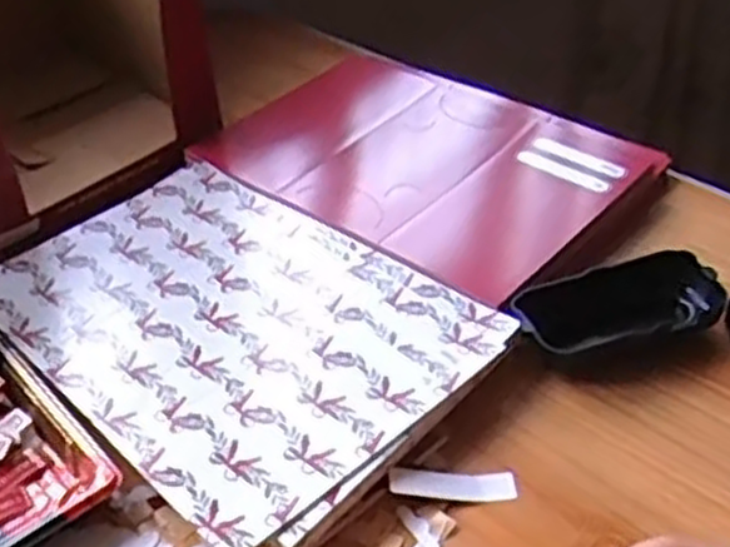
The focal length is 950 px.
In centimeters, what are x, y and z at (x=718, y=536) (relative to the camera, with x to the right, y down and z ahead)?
(15.7, 11.6, 42.5)

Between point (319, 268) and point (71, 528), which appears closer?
point (71, 528)

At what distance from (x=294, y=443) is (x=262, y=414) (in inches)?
0.97

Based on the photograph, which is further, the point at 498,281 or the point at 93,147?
the point at 93,147

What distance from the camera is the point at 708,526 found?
0.42m

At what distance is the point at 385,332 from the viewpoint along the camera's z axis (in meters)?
0.50

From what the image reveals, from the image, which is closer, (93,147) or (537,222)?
(537,222)

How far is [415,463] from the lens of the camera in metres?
0.46

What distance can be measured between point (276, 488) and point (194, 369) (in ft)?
0.29

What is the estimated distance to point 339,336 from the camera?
49.9cm

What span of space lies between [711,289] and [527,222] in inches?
5.27

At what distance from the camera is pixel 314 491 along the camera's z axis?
1.391 feet

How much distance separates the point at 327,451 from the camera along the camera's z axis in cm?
44.2

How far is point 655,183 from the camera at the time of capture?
0.61m

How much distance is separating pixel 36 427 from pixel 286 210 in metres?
0.19

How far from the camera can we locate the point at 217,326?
0.51 m

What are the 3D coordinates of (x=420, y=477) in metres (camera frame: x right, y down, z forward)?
(0.026, 0.094, 0.446)

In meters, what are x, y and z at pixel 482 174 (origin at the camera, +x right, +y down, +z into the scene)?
(0.076, -0.064, 0.614)

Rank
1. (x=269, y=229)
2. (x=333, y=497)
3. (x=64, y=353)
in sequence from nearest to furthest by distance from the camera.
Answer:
(x=333, y=497), (x=64, y=353), (x=269, y=229)

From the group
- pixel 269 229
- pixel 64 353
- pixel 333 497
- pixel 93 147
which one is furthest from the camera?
pixel 93 147

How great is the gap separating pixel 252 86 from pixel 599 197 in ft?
1.07

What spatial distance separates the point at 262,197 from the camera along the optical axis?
0.60 m

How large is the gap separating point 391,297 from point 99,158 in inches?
10.47
